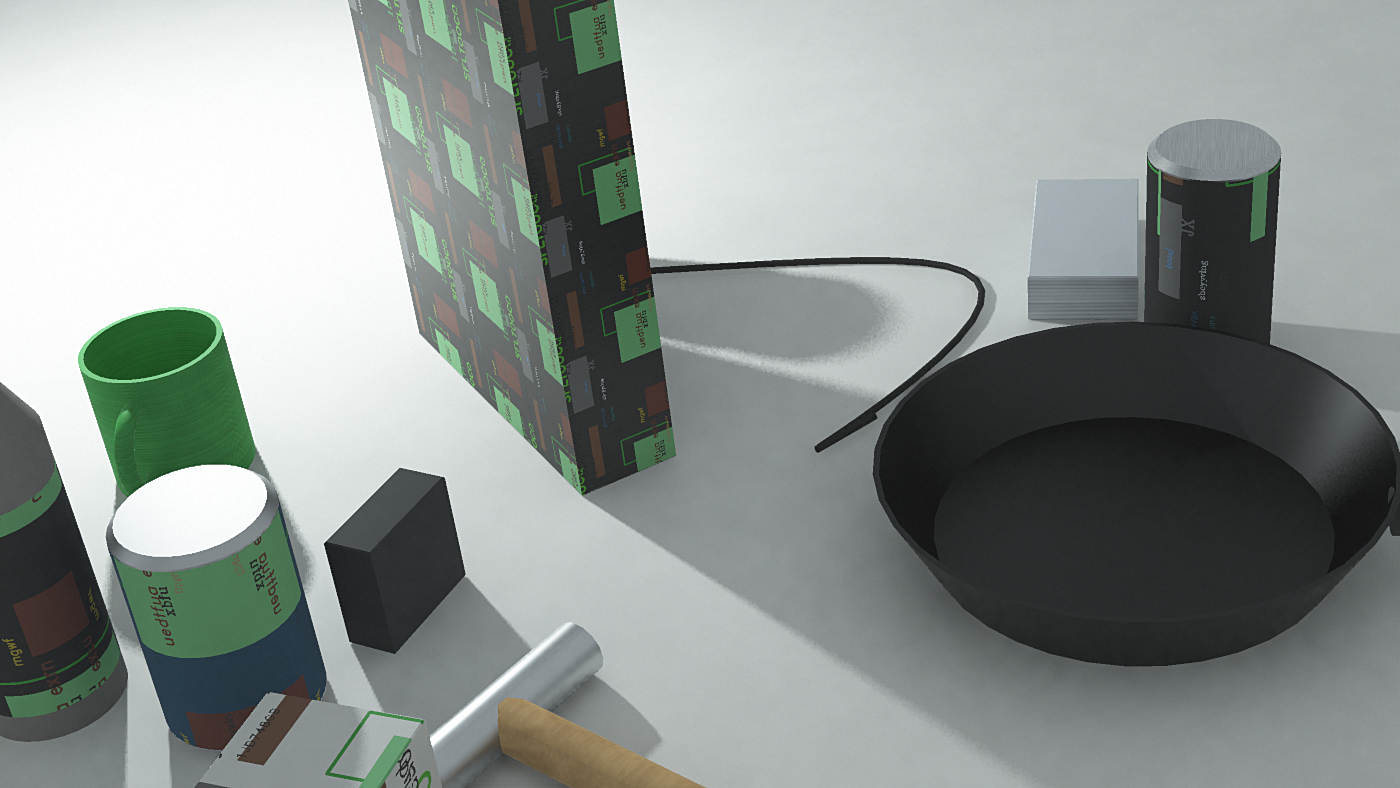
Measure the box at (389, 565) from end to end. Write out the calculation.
Physical span ≈ 7.4 cm
Edge pixels: (343, 617), (448, 499)
Span in pixels = sqrt((448 - 343)^2 + (617 - 499)^2) = 158 px
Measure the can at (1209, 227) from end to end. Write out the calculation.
Physical span ≈ 10.8 cm
Edge pixels: (1203, 327), (1216, 119)
Span in pixels = sqrt((1216 - 1203)^2 + (327 - 119)^2) = 208 px
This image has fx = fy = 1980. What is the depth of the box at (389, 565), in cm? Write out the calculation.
Distance = focal length * physical span / span in pixels = 1980 * 7.4 / 158 = 92.7 cm
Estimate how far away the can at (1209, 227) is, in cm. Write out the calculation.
Distance = focal length * physical span / span in pixels = 1980 * 10.8 / 208 = 102.8 cm
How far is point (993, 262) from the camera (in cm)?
117.3
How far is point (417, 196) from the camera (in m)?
1.078
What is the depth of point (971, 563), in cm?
93.1
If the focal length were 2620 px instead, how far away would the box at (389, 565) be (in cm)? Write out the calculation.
Distance = focal length * physical span / span in pixels = 2620 * 7.4 / 158 = 122.7 cm
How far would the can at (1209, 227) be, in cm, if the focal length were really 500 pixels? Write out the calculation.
Distance = focal length * physical span / span in pixels = 500 * 10.8 / 208 = 26.0 cm
